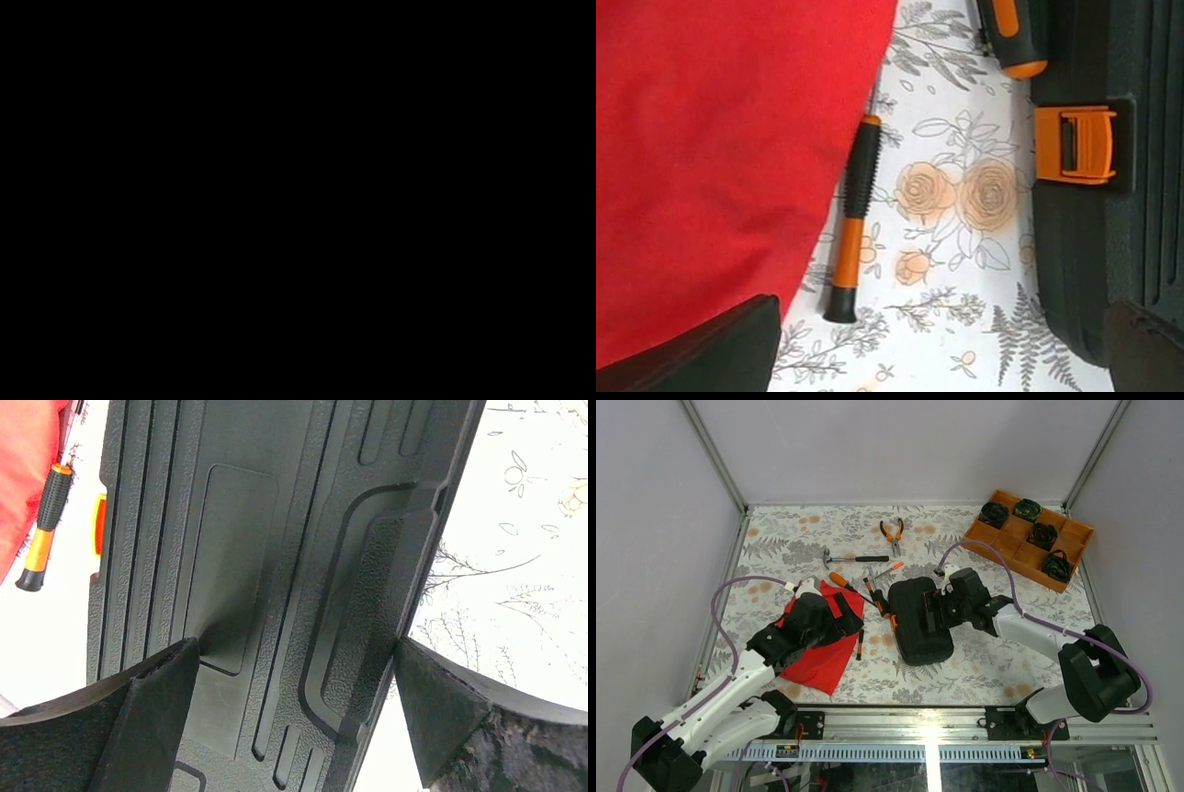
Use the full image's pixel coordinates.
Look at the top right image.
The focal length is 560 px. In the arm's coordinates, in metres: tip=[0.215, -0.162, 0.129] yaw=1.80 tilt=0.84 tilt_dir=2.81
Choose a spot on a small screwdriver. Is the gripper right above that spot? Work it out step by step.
Small screwdriver: pixel (850, 230)
Going straight down, the gripper lands at: (816, 241)
Error right in the image ≈ 0.017 m
Error up in the image ≈ 0.002 m
Image right, in the arm's axes = (cos(yaw), sin(yaw)) = (cos(1.80), sin(1.80)) = (-0.227, 0.974)
Image up, in the arm's axes = (-sin(yaw), cos(yaw)) = (-0.974, -0.227)
Move = error right · image right + error up · image up = 0.017 · (-0.227, 0.974) + 0.002 · (-0.974, -0.227) = (-0.006, 0.016) m
Goal = tip + move = (0.215, -0.162) + (-0.006, 0.016) = (0.209, -0.146) m
Distance to move = √((-0.006)² + 0.016²) = 0.017 m
Lined up (within 0.02 m)? 0.017 < 0.02, so yes
